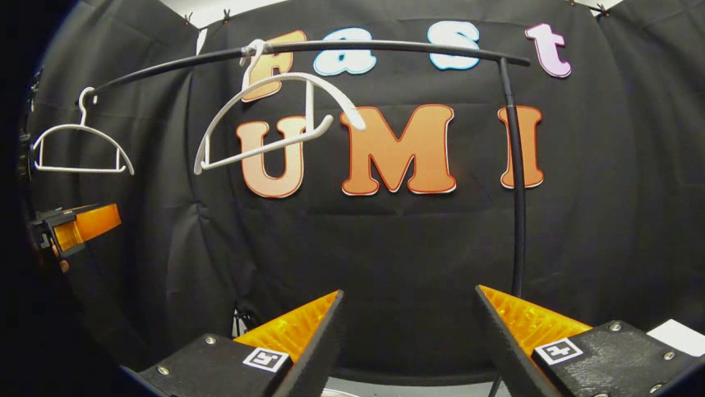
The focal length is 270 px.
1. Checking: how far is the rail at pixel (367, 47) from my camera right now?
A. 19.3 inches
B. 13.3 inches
B
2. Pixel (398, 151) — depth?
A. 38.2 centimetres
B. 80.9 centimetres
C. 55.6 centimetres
B
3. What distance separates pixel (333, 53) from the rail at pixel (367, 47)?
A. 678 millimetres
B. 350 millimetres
A
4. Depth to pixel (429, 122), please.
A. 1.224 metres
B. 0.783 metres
B
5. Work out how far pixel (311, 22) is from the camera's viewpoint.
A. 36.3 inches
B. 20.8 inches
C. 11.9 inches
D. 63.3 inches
A
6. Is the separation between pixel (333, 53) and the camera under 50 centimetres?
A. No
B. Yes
A
